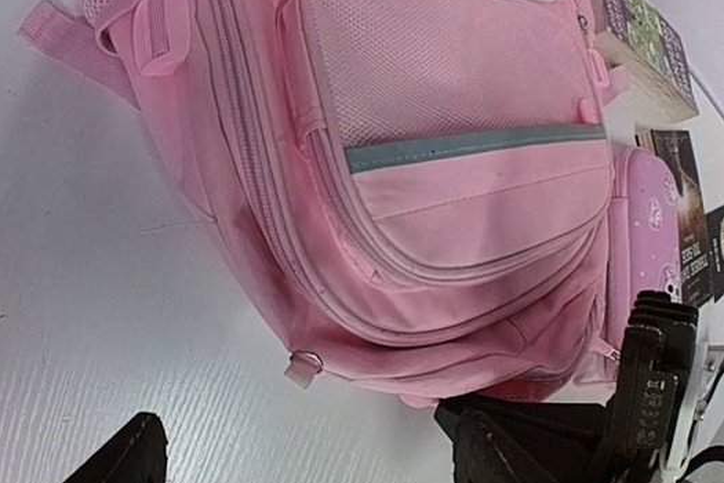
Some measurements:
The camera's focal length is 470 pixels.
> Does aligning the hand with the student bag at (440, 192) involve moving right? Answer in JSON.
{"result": true}
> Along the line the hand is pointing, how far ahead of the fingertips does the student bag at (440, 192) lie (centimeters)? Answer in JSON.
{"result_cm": 11.3}
